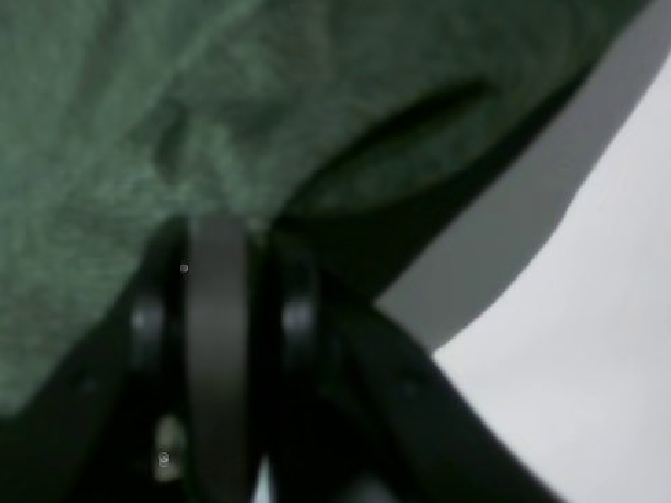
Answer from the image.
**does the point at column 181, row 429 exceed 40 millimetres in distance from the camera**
Yes

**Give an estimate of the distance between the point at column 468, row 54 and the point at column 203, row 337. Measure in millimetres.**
I'd say 90 millimetres.

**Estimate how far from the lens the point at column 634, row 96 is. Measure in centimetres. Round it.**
Maybe 16 centimetres.

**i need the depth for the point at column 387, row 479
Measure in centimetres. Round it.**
Its depth is about 7 centimetres.

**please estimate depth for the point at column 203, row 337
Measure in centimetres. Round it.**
That's 9 centimetres.

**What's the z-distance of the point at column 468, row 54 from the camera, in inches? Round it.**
The camera is 6 inches from the point at column 468, row 54.

